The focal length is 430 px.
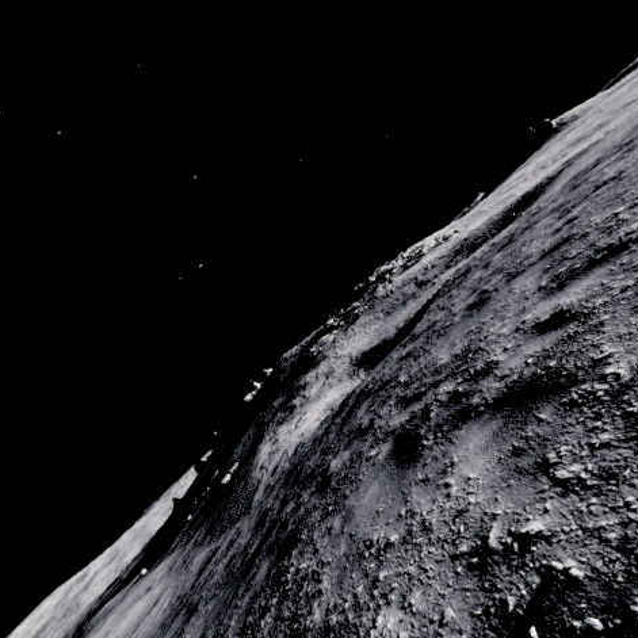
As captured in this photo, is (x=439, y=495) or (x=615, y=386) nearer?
(x=615, y=386)

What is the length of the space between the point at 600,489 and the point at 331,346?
34.4 meters

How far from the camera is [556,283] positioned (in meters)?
5.04

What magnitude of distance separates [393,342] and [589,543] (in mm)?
21261

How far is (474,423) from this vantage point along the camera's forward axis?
3.60m

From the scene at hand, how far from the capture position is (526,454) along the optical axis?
8.51 feet

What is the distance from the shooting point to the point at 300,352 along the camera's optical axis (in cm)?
4517

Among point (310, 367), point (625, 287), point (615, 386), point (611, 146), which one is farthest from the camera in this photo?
point (310, 367)

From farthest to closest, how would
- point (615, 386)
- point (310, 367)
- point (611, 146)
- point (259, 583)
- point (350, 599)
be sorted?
point (310, 367), point (611, 146), point (259, 583), point (350, 599), point (615, 386)

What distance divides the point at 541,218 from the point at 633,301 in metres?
8.14

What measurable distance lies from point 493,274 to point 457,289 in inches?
91.4

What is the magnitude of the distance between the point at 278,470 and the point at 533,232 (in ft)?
34.8

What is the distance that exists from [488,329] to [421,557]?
3.85m

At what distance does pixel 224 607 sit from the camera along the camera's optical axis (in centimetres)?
614

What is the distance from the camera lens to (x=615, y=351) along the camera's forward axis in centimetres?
277

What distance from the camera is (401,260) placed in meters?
43.5

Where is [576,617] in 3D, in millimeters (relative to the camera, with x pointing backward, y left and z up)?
(-1465, -939, -1087)

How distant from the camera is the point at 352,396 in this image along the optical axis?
41.4 ft

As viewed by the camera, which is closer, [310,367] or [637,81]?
[310,367]

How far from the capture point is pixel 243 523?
12.1 metres

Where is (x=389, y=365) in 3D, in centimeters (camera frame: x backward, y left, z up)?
(-1072, -177, -118)

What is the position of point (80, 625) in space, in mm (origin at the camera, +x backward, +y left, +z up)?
(-59004, 33899, -43634)

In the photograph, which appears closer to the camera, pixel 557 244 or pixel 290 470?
pixel 557 244
